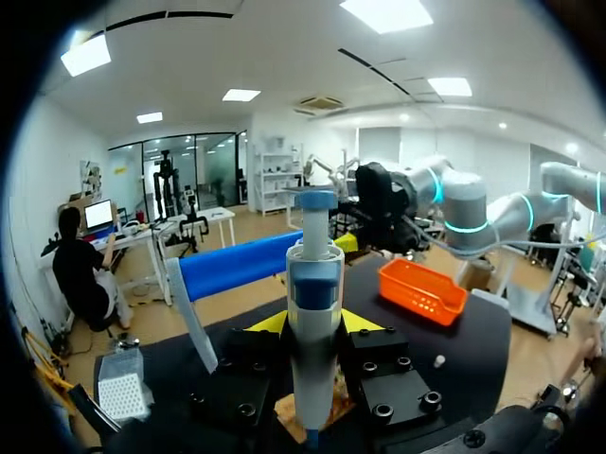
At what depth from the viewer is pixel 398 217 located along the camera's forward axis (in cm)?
34.6

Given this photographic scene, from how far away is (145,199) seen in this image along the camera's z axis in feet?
12.90

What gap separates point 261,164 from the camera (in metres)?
4.33

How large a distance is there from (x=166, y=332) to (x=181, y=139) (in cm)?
513.3

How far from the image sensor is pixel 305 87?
9.160ft

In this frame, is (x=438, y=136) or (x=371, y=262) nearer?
(x=371, y=262)

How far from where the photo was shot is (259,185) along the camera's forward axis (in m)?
4.56

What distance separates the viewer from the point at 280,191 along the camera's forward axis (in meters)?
4.71

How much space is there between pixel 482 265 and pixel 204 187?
20.450 ft

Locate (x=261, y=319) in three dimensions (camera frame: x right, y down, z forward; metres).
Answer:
(-0.143, 0.231, 0.517)

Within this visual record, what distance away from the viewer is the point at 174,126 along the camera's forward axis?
3.86 metres

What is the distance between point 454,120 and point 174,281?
16.632 feet

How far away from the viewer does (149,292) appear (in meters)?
1.62

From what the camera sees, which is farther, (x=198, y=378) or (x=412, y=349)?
(x=412, y=349)

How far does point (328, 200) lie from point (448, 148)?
5455mm

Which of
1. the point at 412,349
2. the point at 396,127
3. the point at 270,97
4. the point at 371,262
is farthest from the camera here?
the point at 396,127

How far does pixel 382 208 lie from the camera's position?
0.32 m

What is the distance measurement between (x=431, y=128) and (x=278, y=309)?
5645mm

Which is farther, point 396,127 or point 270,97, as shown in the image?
point 396,127

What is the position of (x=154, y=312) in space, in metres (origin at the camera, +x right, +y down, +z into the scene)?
(-1.500, 0.722, 1.367)

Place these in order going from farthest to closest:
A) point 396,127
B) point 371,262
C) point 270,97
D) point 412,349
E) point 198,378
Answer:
1. point 396,127
2. point 270,97
3. point 371,262
4. point 412,349
5. point 198,378

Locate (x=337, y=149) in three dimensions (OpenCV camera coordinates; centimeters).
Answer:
(78.3, -275.5, 593.7)

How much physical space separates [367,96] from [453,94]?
164.6 centimetres
